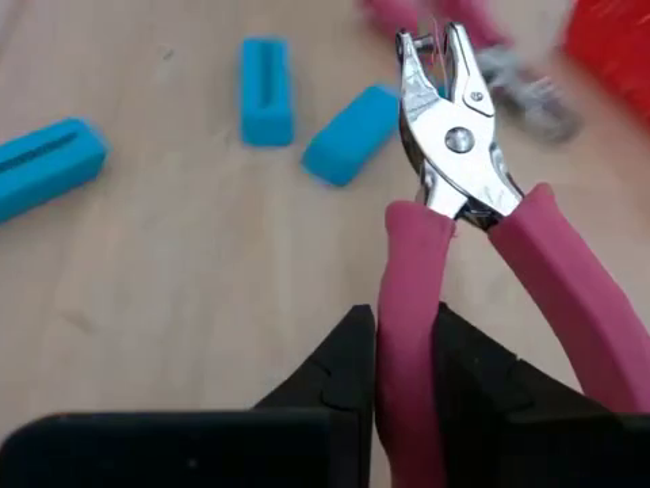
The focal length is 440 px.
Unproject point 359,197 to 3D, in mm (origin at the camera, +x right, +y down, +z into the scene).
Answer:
(15, -19, 182)

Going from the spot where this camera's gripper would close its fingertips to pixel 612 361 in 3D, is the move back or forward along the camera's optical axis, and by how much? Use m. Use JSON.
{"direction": "back", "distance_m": 0.022}

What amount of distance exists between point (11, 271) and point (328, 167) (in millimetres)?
114

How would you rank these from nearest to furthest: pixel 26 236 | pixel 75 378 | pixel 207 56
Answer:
pixel 75 378
pixel 26 236
pixel 207 56

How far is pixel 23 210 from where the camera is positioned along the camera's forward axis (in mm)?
156

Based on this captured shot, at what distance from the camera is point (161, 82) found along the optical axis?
200 mm

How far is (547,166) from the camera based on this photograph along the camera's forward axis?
8.27 inches

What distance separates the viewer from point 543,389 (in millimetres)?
63

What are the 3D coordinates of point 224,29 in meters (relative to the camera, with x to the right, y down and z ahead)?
(-0.051, -0.109, 0.226)

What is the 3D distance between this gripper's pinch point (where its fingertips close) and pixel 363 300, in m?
0.050

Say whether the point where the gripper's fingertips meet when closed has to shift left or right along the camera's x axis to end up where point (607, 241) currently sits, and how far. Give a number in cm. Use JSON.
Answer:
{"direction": "right", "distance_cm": 11.0}

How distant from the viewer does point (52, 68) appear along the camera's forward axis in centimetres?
19.4

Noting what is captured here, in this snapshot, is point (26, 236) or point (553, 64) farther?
point (553, 64)

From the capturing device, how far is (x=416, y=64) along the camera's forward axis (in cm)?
11.6

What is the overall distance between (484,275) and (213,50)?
0.164m

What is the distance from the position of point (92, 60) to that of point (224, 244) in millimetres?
112

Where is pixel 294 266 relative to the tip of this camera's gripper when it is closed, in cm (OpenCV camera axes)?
(-2.9, -1.1, 5.3)

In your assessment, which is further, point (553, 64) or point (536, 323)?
point (553, 64)

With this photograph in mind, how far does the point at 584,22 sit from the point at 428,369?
0.851ft

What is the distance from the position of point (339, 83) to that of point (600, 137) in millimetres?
145

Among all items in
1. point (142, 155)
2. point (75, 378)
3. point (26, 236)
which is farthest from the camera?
point (142, 155)

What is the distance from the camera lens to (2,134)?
173 mm

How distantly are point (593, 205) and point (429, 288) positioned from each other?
15.4 cm

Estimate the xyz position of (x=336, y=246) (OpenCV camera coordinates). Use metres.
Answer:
(0.005, 0.001, 0.168)

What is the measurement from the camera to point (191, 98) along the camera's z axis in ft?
0.649

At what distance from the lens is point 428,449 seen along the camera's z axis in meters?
0.081

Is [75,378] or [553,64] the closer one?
[75,378]
